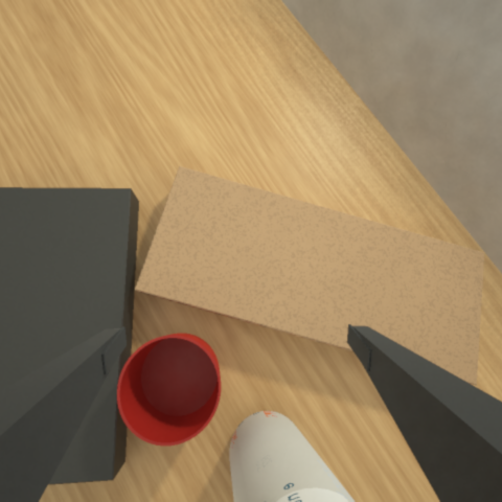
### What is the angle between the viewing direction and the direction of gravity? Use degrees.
15

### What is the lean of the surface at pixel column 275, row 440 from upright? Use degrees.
0

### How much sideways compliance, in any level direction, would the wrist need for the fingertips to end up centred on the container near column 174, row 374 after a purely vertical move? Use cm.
4.6

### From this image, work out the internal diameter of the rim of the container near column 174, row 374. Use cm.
5.6

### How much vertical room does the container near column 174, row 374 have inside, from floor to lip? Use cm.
4.9

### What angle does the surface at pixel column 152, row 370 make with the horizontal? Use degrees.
0

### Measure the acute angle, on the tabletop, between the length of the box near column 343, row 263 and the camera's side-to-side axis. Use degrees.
15

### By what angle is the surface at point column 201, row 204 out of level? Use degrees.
0

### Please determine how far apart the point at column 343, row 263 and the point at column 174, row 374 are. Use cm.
15.1

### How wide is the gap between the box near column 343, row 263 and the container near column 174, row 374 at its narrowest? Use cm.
1.9

